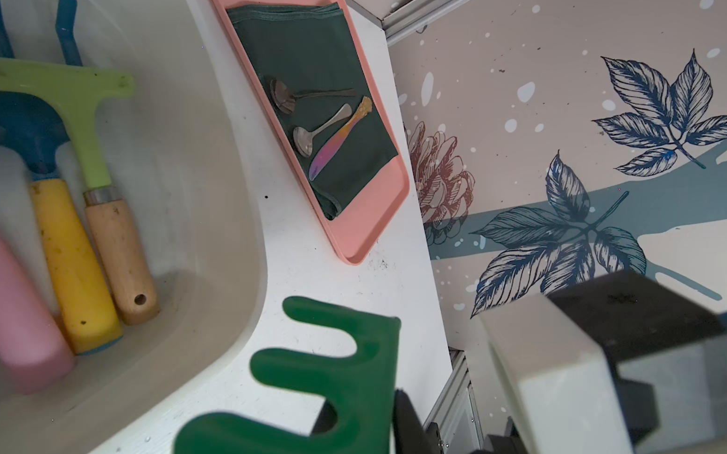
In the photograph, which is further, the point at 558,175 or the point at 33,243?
the point at 558,175

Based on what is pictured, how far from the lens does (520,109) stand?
613mm

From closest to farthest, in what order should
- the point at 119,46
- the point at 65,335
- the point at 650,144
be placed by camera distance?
1. the point at 65,335
2. the point at 119,46
3. the point at 650,144

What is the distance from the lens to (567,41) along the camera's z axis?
1.817 feet

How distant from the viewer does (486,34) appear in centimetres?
62.3

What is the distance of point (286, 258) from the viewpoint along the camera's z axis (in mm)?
357

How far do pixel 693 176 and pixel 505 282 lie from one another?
0.348 meters

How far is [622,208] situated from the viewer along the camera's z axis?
1.812ft

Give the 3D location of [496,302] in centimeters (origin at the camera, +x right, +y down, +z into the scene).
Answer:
(29.9, 16.0, 70.3)

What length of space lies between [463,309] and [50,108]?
74.6 centimetres

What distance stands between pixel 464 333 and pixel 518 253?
0.756 feet

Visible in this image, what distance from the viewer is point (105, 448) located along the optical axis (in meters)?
0.148

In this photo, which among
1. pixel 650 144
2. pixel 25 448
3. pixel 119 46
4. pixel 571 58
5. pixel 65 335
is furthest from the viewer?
pixel 571 58

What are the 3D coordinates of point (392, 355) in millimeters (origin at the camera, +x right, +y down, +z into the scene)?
(11, 43, 113)

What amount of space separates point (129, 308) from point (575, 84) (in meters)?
0.702

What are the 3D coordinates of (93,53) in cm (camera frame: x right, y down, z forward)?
(-19.6, -11.8, 23.1)

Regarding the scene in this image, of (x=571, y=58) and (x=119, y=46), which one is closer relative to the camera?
(x=119, y=46)

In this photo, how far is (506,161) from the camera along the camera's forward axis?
64.3 cm

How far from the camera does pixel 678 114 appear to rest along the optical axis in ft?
1.612

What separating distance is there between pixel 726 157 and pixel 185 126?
2.400ft

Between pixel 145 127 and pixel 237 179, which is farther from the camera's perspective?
pixel 145 127

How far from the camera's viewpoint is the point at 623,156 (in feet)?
1.767

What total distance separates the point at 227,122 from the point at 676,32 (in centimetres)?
66.8
